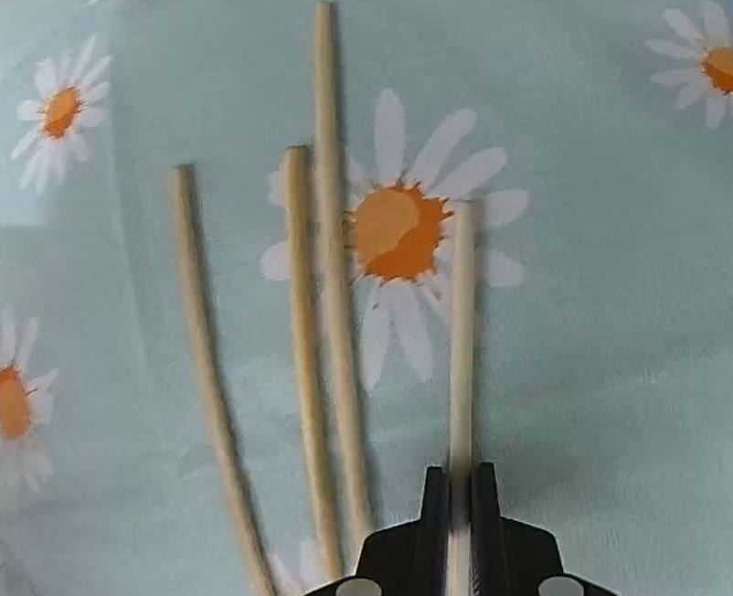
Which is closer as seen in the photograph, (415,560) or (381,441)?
(415,560)

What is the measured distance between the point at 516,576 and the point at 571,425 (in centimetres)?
4.7

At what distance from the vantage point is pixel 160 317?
0.498 ft

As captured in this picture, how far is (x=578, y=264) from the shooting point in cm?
11.8

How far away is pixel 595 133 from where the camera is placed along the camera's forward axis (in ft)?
0.385

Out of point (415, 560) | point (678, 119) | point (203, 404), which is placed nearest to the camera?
point (415, 560)

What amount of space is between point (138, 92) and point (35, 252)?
65mm

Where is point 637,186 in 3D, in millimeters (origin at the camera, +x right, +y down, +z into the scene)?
(60, -26, 114)

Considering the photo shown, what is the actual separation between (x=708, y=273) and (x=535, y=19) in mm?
74

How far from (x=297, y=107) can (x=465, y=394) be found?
0.084m

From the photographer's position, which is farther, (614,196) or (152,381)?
(152,381)

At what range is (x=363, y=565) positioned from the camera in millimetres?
88

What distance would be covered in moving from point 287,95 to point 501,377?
0.090m

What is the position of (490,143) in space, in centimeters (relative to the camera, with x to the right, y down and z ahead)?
(2.8, -3.6, 12.5)

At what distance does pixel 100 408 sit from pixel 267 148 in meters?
0.093

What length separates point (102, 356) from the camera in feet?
0.522

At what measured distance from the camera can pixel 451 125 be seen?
128 mm

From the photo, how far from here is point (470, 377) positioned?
0.125 meters

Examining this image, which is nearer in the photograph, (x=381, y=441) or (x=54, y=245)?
(x=381, y=441)

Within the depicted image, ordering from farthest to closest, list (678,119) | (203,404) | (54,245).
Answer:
1. (54,245)
2. (203,404)
3. (678,119)

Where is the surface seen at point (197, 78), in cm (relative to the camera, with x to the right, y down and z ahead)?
(-5.1, -6.4, 15.1)

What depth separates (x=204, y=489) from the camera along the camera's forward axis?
0.481ft

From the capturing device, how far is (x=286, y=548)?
138 millimetres
